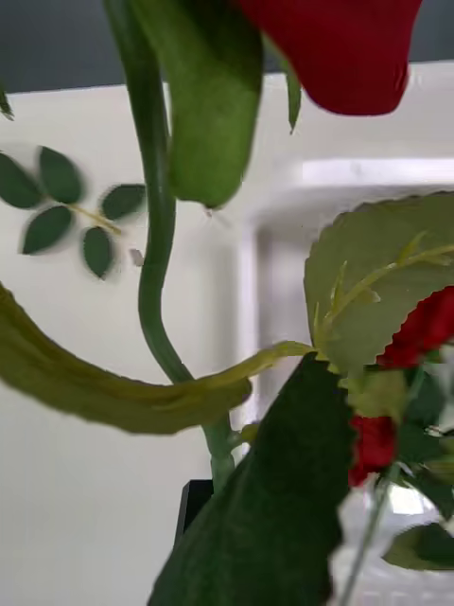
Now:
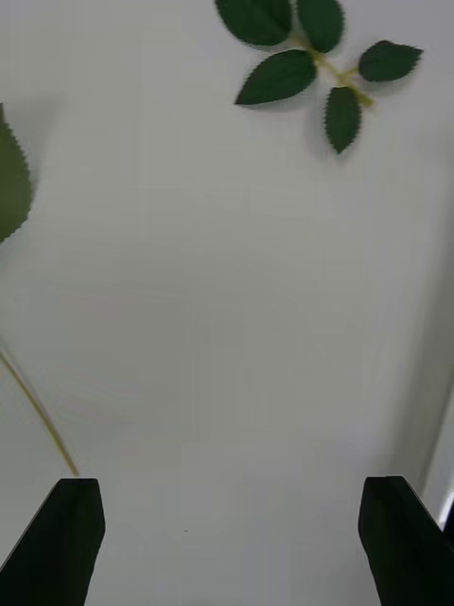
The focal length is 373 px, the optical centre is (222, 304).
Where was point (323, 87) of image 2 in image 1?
[81, 229]
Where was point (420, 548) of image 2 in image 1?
on the gripper
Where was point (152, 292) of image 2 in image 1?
out of view
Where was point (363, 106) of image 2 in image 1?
[116, 235]
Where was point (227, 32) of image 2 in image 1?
[0, 203]
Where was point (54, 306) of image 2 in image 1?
out of view
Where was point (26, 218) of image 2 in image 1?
out of view
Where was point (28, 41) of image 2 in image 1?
out of view
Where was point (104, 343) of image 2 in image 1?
out of view
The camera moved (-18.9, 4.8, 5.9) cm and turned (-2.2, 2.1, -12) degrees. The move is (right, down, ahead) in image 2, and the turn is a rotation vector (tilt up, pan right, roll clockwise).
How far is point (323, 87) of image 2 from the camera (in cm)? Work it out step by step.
In image 1: (81, 229)
Lens distortion: small
Without the rotation = (81, 229) rotated by (2.2, -2.1, 12) degrees = (85, 183)
Parallax in x = 85 - 323 = -238 px
Pixels from centre = 85 - 222 = -137 px
Depth = (focal length * move right - pixels from centre * move ahead) / parallax = (373 * (-18.9) - (-137) * 5.9) / (-238) = (-7049.7 - (-808.3)) / (-238) = -6241.4 / (-238) = 26.2 cm
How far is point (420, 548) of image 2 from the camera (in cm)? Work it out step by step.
In image 1: it moves with the camera, so can't triangulate
Depth by eye ~ 7.7 cm
